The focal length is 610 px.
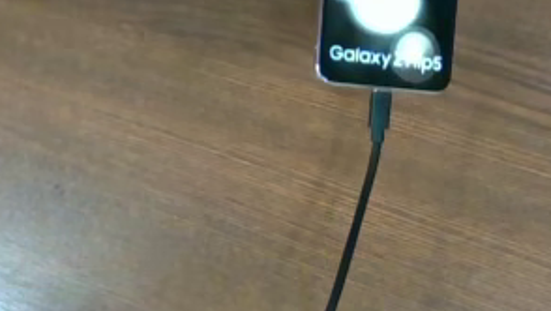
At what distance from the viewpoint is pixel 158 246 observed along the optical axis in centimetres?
36.3

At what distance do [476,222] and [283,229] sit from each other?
0.105m

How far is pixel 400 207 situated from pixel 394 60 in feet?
0.271

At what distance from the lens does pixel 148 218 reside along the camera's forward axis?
368 mm

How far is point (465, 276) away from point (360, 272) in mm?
55

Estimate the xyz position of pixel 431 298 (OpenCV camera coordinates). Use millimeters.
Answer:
(83, 76, 322)

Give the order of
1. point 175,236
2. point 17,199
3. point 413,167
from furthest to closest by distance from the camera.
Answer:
point 17,199 > point 175,236 > point 413,167

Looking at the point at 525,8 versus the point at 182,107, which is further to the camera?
the point at 182,107

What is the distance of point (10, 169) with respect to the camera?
1.305 ft

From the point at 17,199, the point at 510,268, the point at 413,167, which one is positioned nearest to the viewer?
the point at 510,268

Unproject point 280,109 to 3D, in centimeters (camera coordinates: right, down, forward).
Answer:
(0.3, -2.7, 36.5)

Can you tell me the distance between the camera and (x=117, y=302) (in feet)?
1.183

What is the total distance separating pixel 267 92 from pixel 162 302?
0.140 metres

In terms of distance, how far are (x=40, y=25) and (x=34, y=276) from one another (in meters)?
0.171

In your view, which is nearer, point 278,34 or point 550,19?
point 550,19

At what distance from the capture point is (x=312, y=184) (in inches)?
13.78

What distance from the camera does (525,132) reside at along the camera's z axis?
33.0 centimetres

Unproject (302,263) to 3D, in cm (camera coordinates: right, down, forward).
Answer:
(1.5, 6.1, 34.1)

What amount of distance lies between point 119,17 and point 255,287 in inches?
7.89

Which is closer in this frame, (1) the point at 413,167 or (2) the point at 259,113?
(1) the point at 413,167

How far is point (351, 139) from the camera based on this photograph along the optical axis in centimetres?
35.1

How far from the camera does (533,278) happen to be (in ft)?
1.028

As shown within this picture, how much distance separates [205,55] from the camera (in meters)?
0.384
